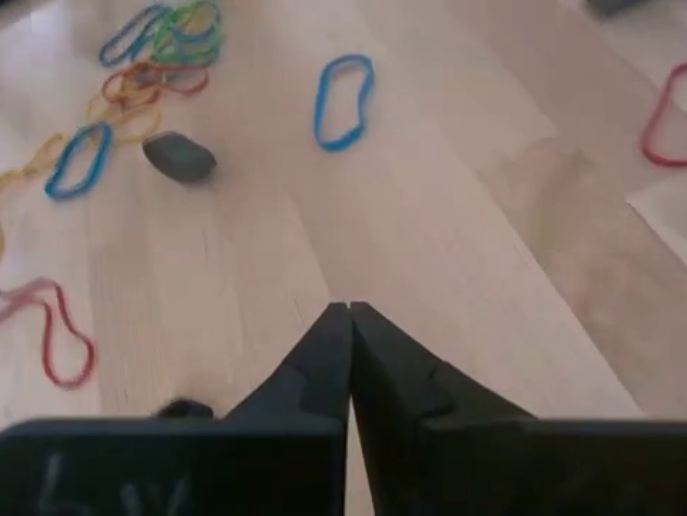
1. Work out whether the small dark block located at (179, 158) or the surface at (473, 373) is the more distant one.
small dark block located at (179, 158)
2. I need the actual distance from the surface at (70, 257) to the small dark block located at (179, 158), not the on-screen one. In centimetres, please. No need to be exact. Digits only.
10
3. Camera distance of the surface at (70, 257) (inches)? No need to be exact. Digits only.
12
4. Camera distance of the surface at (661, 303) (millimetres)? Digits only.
197
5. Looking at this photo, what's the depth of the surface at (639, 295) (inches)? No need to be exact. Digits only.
8
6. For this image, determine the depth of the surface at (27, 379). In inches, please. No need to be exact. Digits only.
10
